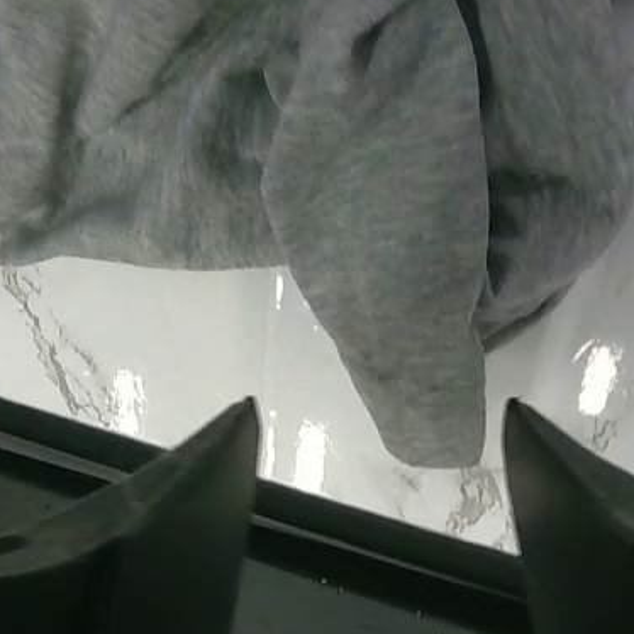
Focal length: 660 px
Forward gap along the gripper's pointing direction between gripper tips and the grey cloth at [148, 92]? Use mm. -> 70 millimetres
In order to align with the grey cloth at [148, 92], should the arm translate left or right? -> left
